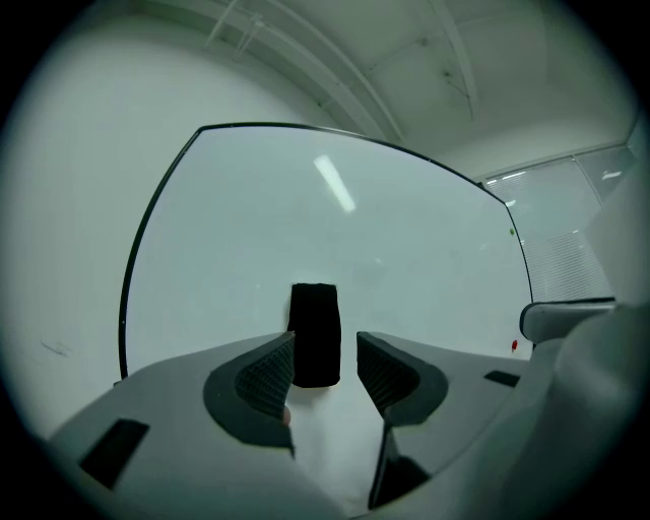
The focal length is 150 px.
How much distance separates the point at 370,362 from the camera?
3.25 inches

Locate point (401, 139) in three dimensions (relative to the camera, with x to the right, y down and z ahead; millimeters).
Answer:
(1117, -1768, 1809)

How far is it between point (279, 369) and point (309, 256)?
146mm

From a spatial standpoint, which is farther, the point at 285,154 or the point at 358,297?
the point at 285,154

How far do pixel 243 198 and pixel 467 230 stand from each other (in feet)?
1.588

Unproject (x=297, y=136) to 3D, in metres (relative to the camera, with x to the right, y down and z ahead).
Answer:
(-0.063, -0.262, 0.276)

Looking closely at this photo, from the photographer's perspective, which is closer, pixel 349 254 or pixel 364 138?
pixel 349 254

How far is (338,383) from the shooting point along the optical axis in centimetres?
16.3

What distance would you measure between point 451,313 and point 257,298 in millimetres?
316

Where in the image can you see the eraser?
(315, 332)

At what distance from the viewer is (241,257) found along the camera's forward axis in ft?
0.612

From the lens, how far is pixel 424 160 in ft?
1.134

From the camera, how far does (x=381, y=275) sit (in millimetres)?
218

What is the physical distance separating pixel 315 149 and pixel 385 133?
2.310 meters

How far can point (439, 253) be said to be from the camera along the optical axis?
253mm

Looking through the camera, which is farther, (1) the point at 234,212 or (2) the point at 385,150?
(2) the point at 385,150

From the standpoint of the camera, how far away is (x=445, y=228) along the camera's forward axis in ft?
0.911

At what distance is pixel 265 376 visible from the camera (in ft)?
0.204
